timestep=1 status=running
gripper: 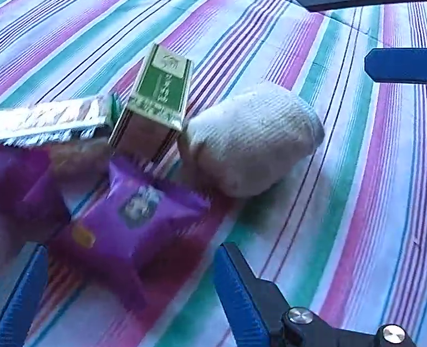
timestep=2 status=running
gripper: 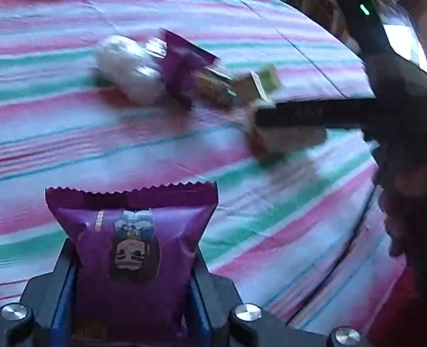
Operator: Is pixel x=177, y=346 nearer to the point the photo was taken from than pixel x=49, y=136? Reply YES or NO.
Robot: YES
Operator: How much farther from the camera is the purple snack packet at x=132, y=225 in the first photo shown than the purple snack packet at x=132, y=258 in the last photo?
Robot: 2.1 inches
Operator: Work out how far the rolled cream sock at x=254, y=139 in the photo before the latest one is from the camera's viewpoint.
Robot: 6.5 inches
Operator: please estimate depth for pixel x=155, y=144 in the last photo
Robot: 10.7 inches
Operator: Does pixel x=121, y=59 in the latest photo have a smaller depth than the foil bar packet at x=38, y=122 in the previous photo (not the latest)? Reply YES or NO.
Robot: NO
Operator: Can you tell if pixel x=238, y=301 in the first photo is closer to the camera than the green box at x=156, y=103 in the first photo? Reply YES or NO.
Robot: YES
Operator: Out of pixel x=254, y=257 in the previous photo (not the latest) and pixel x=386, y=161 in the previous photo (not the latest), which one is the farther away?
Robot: pixel x=386, y=161 in the previous photo (not the latest)
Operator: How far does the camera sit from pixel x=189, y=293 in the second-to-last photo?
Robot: 6.4 inches
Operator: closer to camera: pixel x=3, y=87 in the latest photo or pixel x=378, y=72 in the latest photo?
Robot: pixel x=378, y=72 in the latest photo
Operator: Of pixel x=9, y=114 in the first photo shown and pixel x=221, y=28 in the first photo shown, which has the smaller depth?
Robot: pixel x=9, y=114 in the first photo shown
